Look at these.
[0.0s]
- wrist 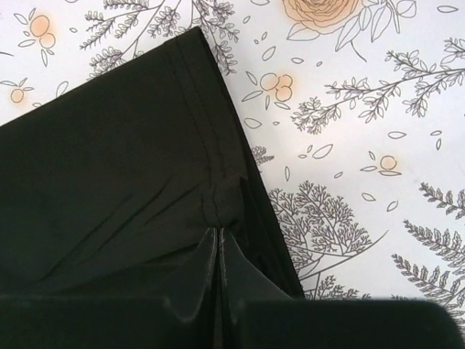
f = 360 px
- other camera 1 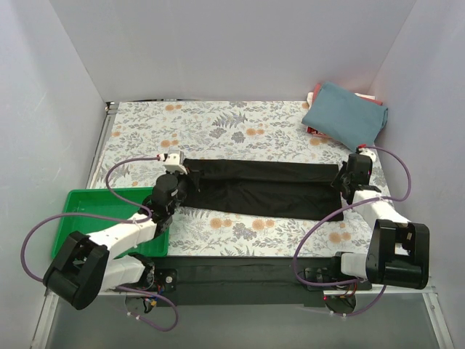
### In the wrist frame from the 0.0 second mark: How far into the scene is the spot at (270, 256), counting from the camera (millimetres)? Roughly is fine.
185 millimeters

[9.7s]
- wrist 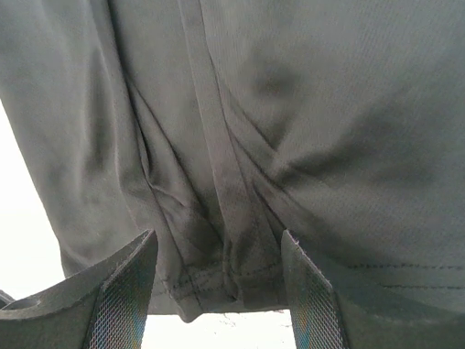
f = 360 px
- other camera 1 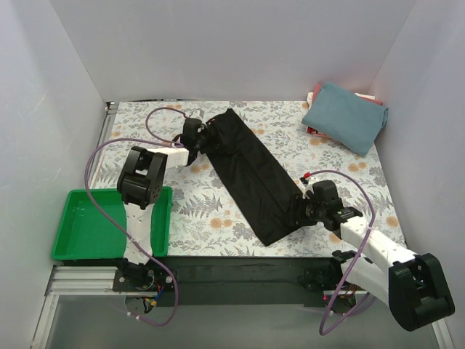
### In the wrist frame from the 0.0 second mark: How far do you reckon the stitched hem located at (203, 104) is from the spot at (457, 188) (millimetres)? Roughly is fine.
131 millimeters

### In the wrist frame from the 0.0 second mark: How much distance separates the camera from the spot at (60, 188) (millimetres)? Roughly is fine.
202 millimeters

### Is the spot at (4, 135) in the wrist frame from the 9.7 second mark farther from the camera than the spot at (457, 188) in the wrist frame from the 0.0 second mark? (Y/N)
Y

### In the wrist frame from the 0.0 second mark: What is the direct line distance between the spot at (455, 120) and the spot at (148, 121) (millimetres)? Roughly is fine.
152 millimeters

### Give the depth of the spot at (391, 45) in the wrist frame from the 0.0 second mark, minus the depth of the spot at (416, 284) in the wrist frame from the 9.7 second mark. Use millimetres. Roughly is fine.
38 millimeters

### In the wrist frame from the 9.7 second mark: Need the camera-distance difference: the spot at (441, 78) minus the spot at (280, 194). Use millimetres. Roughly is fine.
-33 millimeters

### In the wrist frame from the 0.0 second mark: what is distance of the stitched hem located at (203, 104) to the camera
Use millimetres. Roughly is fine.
189 millimeters

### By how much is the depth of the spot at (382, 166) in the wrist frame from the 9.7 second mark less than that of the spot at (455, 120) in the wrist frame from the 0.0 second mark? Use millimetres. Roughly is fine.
39 millimeters

